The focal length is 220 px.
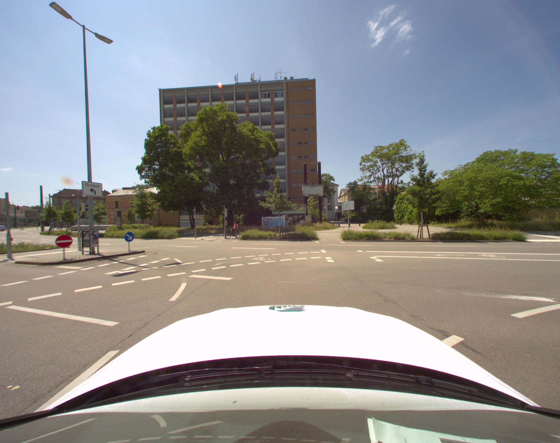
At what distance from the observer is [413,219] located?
116 ft

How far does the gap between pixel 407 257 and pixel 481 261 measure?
8.09 feet

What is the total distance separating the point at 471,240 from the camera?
51.8 ft

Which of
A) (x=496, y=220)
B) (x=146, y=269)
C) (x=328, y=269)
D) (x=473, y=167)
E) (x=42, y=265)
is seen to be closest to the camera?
(x=328, y=269)

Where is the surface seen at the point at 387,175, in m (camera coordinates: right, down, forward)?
(23.18, -9.75, 47.00)

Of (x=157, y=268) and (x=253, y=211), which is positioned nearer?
(x=157, y=268)

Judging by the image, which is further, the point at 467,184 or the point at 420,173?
the point at 467,184

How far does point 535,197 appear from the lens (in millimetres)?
22014

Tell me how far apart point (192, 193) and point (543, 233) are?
3636 cm

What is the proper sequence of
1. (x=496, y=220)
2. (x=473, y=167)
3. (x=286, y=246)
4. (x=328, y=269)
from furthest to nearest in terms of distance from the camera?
(x=496, y=220) → (x=473, y=167) → (x=286, y=246) → (x=328, y=269)

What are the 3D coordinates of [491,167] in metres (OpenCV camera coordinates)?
(20.26, -5.06, 20.77)

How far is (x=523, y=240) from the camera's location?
15081 millimetres

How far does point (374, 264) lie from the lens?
7900 mm

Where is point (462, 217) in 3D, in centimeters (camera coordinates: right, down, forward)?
(2505, -49, 2980)

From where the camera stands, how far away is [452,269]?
6.82m

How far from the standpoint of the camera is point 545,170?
17674 mm

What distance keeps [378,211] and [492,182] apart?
1150 inches

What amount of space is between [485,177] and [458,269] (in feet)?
63.4

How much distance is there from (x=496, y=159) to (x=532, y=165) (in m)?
3.33

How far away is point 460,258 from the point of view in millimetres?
8855

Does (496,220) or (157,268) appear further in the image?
(496,220)

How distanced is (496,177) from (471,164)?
3030mm

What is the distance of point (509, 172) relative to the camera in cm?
1862
